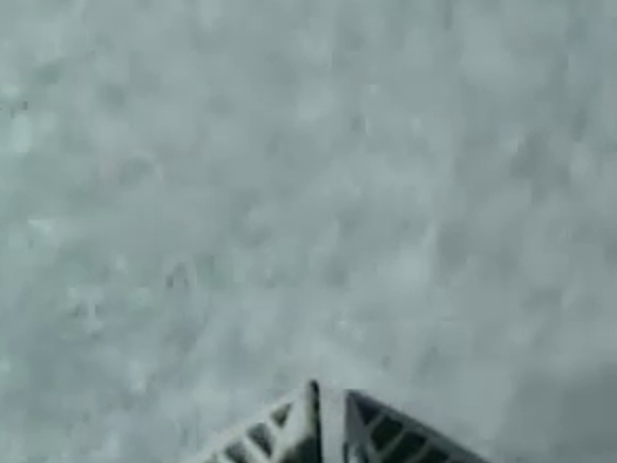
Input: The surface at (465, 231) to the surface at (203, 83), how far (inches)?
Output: Close to 2.9 inches.
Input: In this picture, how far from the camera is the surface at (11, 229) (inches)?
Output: The depth is 8.5 inches.
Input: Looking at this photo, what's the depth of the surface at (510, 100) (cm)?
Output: 23.1 centimetres or so.
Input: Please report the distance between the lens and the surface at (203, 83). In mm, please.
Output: Its depth is about 237 millimetres.
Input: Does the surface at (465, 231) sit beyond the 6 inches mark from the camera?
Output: yes
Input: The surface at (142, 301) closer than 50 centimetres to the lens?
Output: yes
